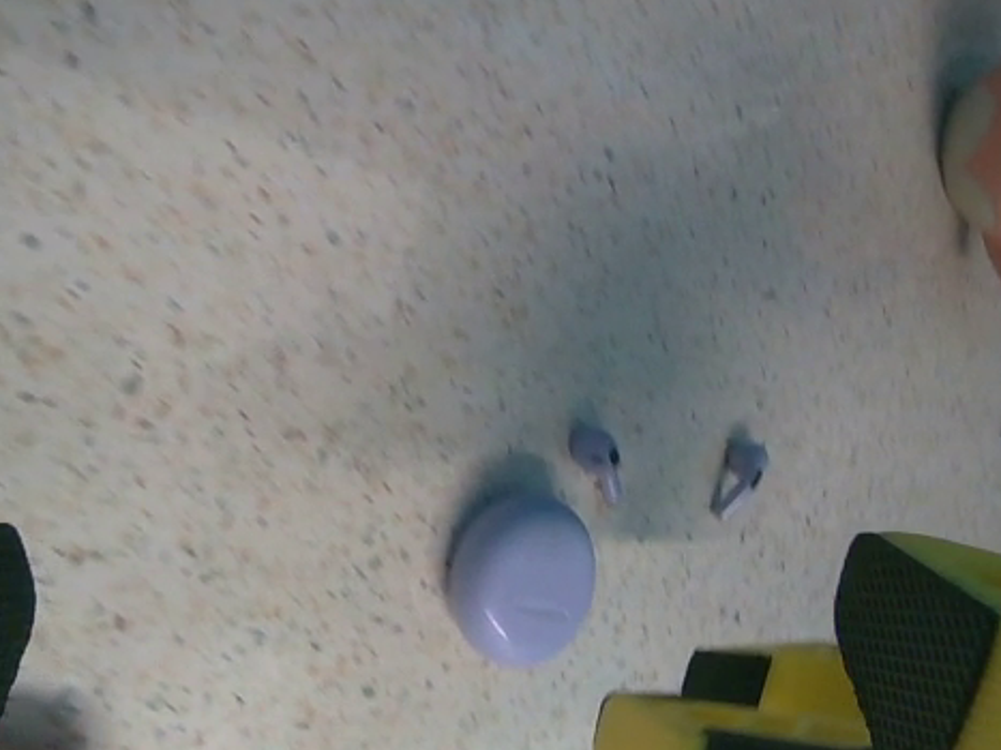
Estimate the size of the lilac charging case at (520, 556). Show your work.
Physical span ~ 4.7 cm
Edges: (520, 496), (520, 665)
Apparent span = 665 - 496 = 169 px
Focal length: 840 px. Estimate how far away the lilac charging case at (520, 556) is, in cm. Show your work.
Distance from the camera = focal length * physical span / apparent span = 840 * 4.7 / 169 = 23.4 cm
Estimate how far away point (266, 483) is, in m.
0.211
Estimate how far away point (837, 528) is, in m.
0.371
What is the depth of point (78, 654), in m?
0.184
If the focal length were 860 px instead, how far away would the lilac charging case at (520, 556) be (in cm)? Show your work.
Distance from the camera = focal length * physical span / apparent span = 860 * 4.7 / 169 = 23.9 cm
